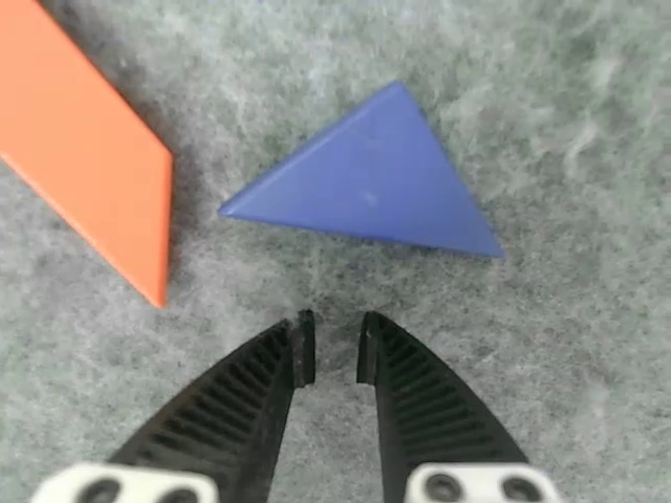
(1) What's the depth to point (572, 393)? No need to be exact.
Solution: It's about 134 mm away.
(2) For this image, determine the depth of point (273, 252). No need to be exact.
Solution: About 117 mm.
(3) Report the depth value at point (188, 82). No need to be exact.
Solution: 106 mm from the camera.
(4) Say how far point (609, 159) is from point (188, 82). No need to be exact.
Solution: Approximately 101 mm.
(5) I'd like to know which is nearer the camera: point (135, 447) or point (609, 159).
Solution: Closer: point (135, 447)
(6) distance from camera to point (220, 64)? No need to be exact.
Solution: Estimated at 105 mm.
(7) If you stretched a string from point (147, 259) straight to point (572, 393), how long would it be? No need to be exact.
Solution: Straight line: 119 mm.
